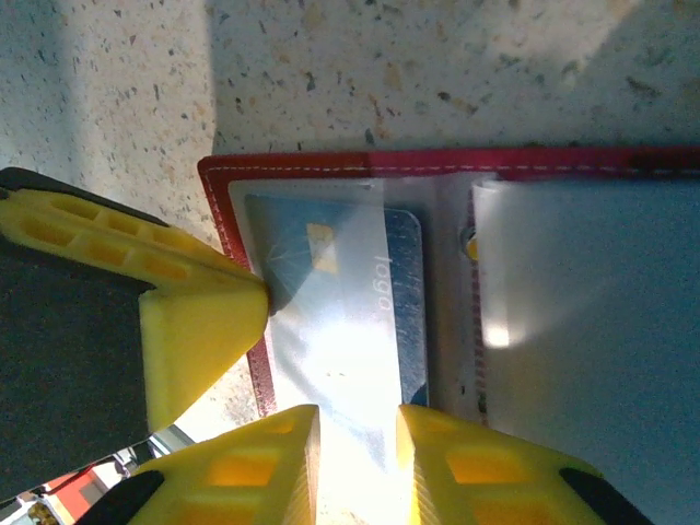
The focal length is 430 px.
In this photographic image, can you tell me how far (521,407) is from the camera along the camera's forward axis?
77 millimetres

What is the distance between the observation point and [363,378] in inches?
4.14

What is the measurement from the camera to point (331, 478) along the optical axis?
5.61 inches

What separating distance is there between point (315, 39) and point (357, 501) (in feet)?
0.439

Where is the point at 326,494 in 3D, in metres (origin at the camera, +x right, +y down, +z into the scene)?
(-0.009, 0.083, 0.155)

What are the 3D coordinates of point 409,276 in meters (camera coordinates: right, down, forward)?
(0.011, 0.002, 0.083)

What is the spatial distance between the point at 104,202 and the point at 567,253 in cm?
11.2

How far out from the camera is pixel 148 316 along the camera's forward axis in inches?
3.28

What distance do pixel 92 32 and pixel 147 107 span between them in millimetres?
29

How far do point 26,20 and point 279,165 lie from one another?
0.418 feet

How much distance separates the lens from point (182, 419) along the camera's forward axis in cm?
23.8

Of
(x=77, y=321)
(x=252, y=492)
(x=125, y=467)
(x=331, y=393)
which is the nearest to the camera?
(x=252, y=492)

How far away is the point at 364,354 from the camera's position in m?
0.101

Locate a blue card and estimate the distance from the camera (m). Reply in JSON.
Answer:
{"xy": [399, 284], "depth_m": 0.085}

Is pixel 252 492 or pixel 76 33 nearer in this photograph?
pixel 252 492

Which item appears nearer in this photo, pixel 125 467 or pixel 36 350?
pixel 36 350

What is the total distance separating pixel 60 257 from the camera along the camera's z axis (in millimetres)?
79

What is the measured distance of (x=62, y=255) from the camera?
80mm
